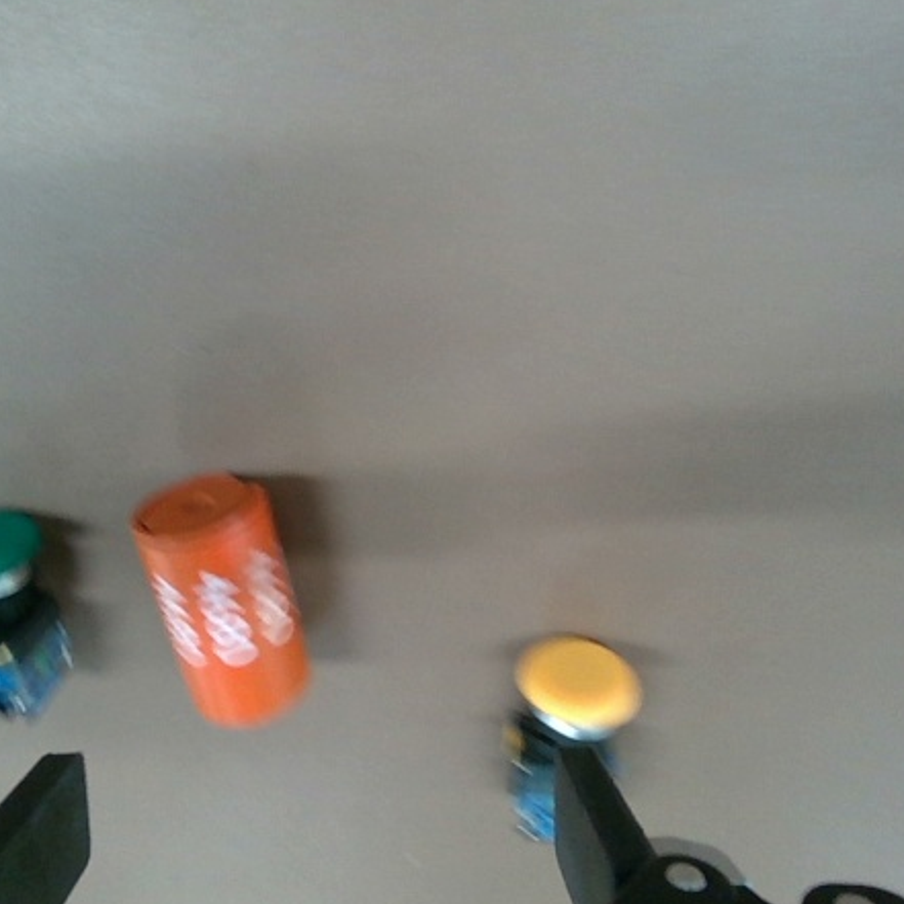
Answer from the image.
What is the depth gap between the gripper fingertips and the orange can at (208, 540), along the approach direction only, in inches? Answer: 3.6in
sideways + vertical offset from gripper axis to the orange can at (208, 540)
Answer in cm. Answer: left by 4.3cm; up by 3.1cm
